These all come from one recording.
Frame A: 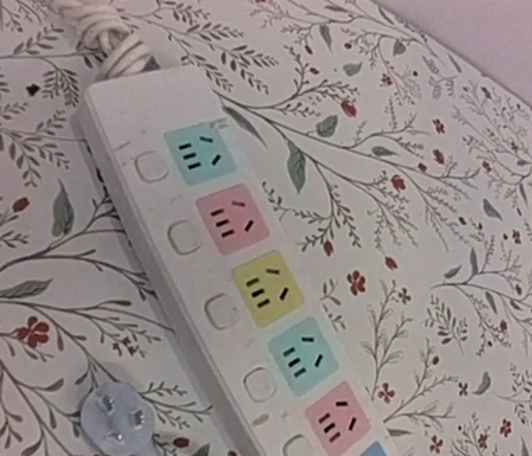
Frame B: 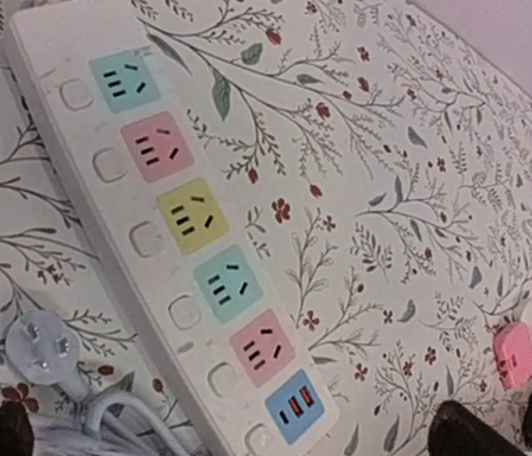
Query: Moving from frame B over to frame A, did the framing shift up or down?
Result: Up
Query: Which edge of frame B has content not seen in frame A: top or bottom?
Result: Bottom
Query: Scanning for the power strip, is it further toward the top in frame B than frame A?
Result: Yes
